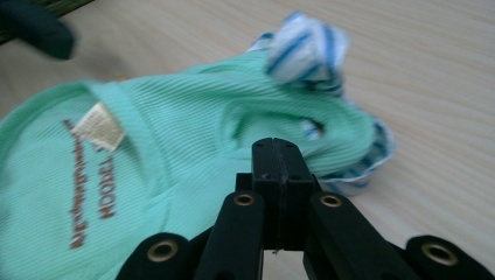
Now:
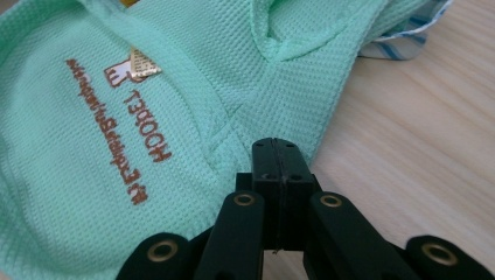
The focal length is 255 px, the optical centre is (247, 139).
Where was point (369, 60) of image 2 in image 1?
hidden
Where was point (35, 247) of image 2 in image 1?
out of view
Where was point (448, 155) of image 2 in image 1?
hidden
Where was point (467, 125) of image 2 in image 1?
hidden
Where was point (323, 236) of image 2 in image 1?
on the gripper
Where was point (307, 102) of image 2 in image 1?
hidden
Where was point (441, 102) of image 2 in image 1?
hidden
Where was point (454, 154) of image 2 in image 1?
hidden
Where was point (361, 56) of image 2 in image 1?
hidden
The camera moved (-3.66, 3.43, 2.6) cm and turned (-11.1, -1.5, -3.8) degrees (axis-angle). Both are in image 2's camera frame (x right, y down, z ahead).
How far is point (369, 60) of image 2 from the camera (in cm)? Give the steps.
Same point in image 1: hidden, so can't triangulate
Depth ≈ 13.6 cm
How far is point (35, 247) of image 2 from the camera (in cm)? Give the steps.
Same point in image 1: out of view, so can't triangulate
Depth ≈ 9.3 cm
